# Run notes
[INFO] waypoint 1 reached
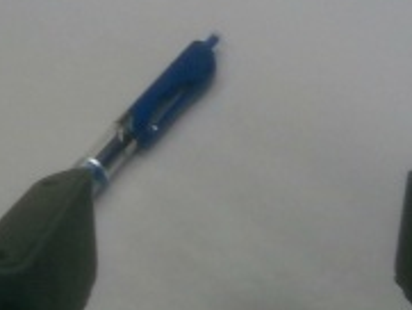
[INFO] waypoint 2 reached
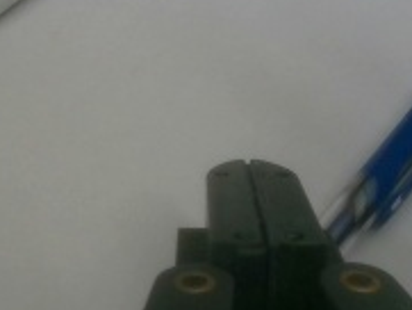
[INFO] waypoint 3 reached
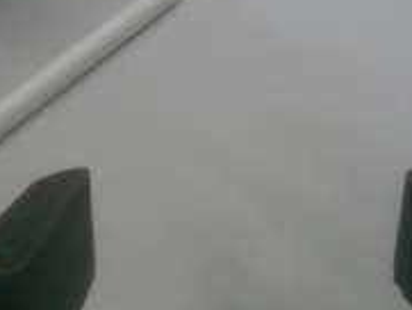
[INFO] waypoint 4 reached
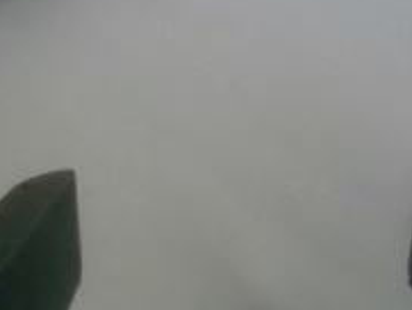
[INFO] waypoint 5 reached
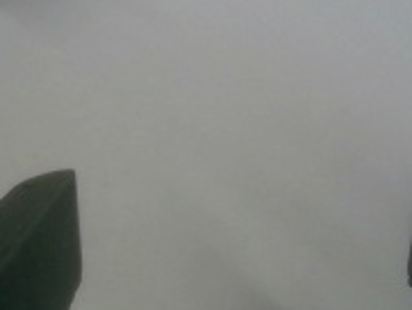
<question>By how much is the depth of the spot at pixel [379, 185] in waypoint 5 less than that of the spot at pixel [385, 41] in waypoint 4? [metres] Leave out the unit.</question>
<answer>0.053</answer>
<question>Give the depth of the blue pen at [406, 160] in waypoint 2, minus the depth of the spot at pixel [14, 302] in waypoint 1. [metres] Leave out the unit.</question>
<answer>0.071</answer>
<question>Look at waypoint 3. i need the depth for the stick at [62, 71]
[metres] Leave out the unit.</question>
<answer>0.223</answer>
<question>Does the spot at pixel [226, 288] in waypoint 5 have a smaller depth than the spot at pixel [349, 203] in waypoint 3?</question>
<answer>Yes</answer>
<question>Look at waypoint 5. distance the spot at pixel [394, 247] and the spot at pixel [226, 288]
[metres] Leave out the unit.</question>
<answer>0.056</answer>
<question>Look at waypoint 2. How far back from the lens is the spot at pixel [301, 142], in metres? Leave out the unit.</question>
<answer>0.149</answer>
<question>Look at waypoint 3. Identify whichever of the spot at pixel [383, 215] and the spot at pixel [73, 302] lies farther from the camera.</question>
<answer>spot at pixel [383, 215]</answer>
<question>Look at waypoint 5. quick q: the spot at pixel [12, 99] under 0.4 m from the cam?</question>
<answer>Yes</answer>
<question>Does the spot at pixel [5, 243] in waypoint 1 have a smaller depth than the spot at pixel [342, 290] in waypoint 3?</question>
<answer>Yes</answer>
